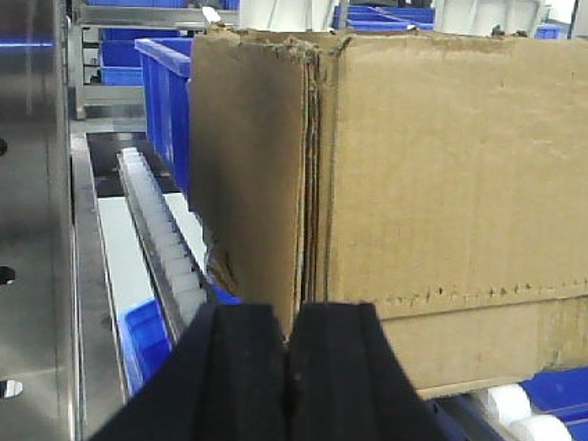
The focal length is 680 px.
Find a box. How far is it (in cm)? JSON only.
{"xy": [498, 197], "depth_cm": 35.9}
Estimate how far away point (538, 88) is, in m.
0.355
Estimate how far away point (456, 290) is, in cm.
36.2
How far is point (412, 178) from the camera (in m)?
0.336
